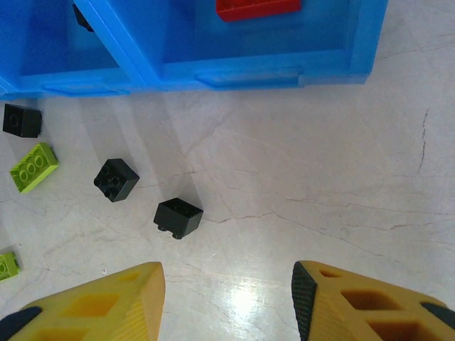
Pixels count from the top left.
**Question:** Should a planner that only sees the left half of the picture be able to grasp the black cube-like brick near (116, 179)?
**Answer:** yes

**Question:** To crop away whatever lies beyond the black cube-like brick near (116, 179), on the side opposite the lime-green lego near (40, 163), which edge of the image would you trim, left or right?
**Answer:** right

